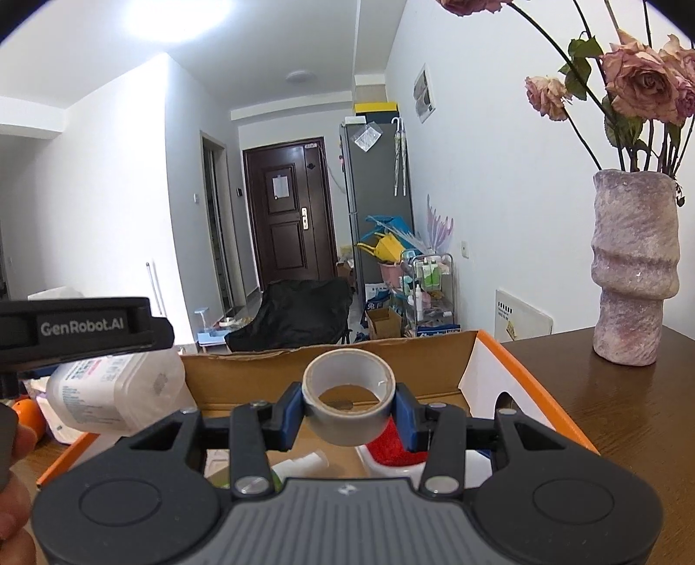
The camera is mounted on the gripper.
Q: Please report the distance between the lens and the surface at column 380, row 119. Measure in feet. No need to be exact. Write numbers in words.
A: eight feet
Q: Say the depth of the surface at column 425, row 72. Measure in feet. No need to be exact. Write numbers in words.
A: five feet
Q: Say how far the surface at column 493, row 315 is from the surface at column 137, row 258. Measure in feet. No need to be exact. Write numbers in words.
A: nine feet
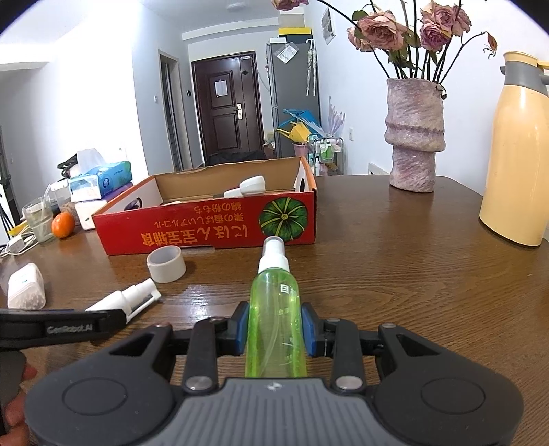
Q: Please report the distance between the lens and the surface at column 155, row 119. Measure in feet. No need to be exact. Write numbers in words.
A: nine feet
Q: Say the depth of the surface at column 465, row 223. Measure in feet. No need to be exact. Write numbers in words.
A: one foot
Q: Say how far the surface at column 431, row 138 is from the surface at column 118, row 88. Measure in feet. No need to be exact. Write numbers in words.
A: ten feet
